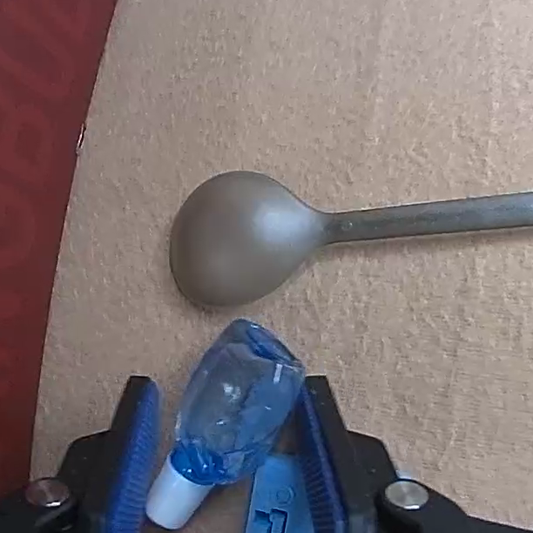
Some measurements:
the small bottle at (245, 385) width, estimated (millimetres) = 22
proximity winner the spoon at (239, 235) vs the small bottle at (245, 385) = small bottle
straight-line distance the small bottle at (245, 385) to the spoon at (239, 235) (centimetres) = 4
